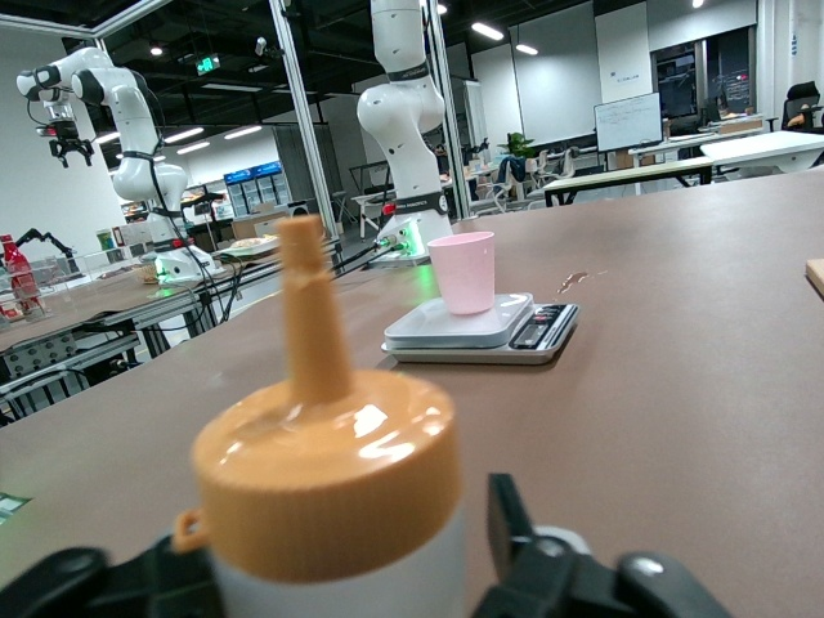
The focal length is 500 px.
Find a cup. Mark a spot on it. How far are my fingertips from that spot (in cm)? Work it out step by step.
Where the fingertips would meet: at (382, 492), depth: about 16.4 cm
Cup: at (461, 256), depth: about 53.6 cm
Forward = object depth - fingertip depth = 53.6 - 16.4 = 37.2 cm
Right of the fingertips: about 6.0 cm
Down from the fingertips: about -11.8 cm
Distance = sqrt(forward^2 + right^2 + down^2) = sqrt(37.2^2 + 6.0^2 + (-11.8)^2) = 39.5 cm
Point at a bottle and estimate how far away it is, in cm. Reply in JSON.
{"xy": [330, 515], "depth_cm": 8.9}
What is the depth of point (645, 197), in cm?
149.6
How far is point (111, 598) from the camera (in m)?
0.101
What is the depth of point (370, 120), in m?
1.072
